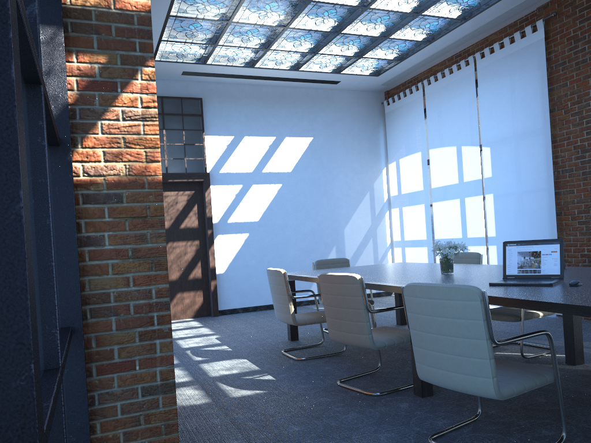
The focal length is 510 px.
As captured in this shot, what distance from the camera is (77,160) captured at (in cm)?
235

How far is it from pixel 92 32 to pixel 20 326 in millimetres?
2153

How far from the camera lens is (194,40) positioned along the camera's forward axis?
275 inches

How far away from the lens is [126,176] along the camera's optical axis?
7.95ft

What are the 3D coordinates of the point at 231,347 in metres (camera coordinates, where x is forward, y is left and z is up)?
(5.95, 0.75, -1.23)

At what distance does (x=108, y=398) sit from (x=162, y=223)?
852 mm

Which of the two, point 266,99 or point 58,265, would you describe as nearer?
point 58,265

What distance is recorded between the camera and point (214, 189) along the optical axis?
345 inches

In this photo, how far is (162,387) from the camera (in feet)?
8.09

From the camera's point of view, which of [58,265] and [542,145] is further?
[542,145]

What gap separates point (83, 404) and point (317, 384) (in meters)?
2.28

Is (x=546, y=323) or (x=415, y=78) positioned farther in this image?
(x=415, y=78)

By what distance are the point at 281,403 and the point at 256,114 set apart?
6.35 meters

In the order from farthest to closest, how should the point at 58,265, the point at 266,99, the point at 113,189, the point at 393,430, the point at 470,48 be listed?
the point at 266,99 > the point at 470,48 > the point at 393,430 > the point at 113,189 > the point at 58,265

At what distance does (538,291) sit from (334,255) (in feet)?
21.8

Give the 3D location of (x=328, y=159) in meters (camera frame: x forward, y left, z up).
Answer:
(9.57, -0.61, 1.54)

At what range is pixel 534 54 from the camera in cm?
661

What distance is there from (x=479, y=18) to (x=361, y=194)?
3.83 metres

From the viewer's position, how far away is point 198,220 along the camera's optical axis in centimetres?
869

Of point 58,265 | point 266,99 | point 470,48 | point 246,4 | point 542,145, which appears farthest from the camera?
point 266,99

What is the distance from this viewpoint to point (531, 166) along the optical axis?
22.2 ft

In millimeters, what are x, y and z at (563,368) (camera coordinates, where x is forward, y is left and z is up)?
(4192, -2193, -1041)

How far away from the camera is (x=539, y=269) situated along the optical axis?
3.43 m
